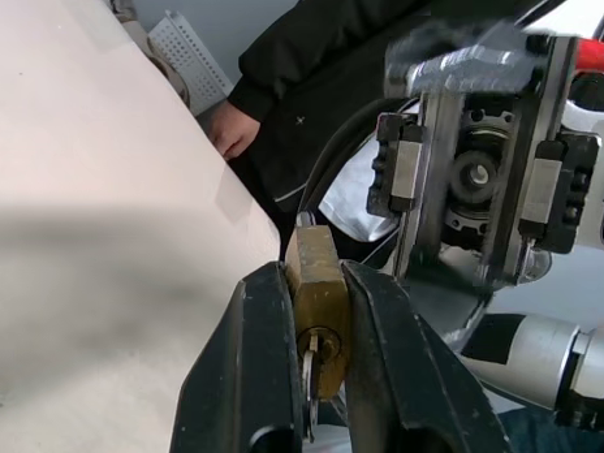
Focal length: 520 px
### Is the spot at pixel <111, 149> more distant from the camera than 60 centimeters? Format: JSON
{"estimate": false}

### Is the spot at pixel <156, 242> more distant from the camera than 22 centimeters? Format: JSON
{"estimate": true}

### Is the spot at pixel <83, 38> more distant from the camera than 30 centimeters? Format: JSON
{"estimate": true}

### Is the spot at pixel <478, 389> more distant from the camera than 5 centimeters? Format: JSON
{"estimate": true}

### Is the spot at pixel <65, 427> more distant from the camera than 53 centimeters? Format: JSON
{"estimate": false}

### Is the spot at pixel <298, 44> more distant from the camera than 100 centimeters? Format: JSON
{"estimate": false}

